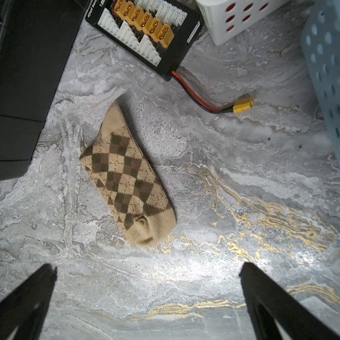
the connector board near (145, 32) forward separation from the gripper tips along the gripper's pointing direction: 198 mm.
